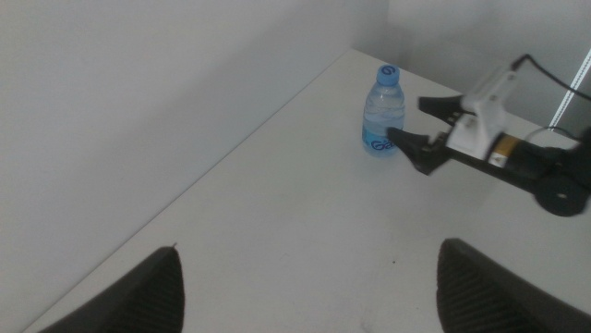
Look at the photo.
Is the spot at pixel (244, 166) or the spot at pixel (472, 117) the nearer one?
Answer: the spot at pixel (472, 117)
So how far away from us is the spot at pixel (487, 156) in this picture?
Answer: 19.8 in
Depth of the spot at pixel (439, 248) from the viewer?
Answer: 23.4 in
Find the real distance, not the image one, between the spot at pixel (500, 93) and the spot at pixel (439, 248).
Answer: 9.0 in
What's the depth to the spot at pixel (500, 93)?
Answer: 19.1 in
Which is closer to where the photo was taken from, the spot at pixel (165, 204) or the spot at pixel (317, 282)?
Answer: the spot at pixel (317, 282)
